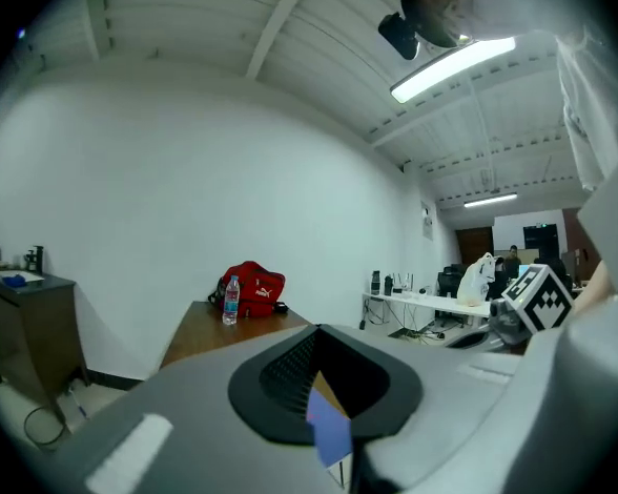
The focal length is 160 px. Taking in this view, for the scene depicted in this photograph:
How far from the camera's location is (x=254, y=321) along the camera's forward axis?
701mm

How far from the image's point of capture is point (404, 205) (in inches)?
87.51

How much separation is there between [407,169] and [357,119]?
124.9 cm

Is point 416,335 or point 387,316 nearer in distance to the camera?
point 387,316

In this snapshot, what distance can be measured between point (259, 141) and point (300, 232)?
0.800m

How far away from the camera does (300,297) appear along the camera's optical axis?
3.911 feet

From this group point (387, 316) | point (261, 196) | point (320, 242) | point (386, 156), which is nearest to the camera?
point (261, 196)

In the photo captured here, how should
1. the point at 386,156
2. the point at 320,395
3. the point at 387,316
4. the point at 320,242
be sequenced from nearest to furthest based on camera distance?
the point at 320,395 < the point at 320,242 < the point at 387,316 < the point at 386,156

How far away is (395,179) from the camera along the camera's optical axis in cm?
214.6

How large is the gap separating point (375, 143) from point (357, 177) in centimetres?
73.2

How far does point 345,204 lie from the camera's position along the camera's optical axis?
150.8 cm

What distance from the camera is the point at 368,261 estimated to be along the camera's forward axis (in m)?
1.639

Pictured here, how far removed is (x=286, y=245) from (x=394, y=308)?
4.969 feet

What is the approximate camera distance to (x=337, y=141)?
5.068 ft

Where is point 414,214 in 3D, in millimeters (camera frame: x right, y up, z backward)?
(1602, 497, -2127)

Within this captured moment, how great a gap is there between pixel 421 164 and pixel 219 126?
3002 millimetres

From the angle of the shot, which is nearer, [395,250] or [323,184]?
[323,184]

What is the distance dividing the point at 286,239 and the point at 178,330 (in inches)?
34.11

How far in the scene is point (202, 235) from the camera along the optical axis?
87.7 centimetres

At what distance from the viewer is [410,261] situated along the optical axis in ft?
6.837

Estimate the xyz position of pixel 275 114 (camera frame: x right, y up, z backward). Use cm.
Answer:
(-30.0, 119.4, -117.3)

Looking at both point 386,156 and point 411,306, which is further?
point 386,156

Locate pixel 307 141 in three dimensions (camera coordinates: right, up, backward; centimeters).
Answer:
(-1.8, 98.8, -132.9)
